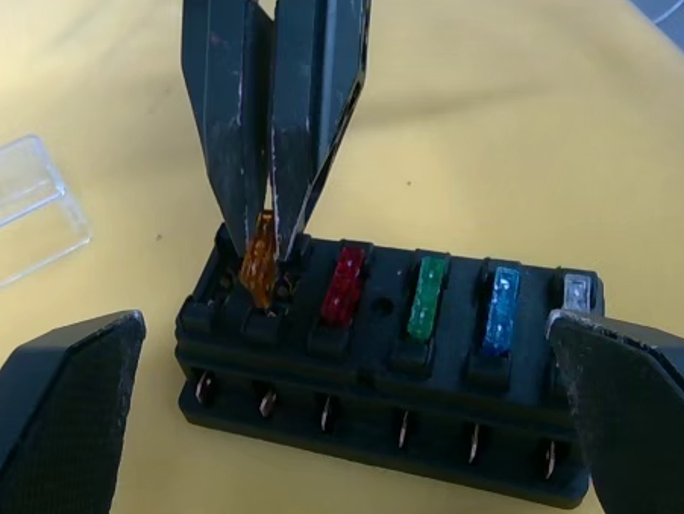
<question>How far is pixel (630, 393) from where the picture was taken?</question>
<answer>roughly 81 mm</answer>
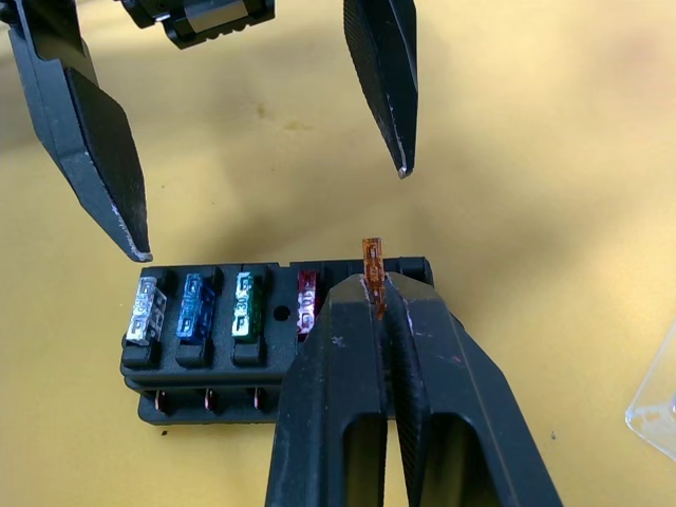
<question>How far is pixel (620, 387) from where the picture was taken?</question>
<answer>roughly 126 mm</answer>
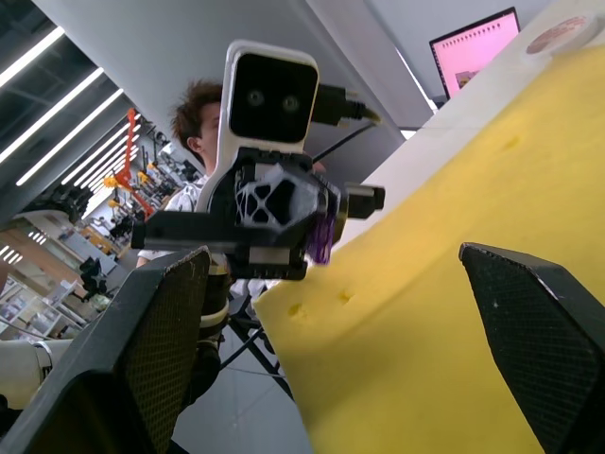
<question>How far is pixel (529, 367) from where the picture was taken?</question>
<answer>roughly 74 mm</answer>
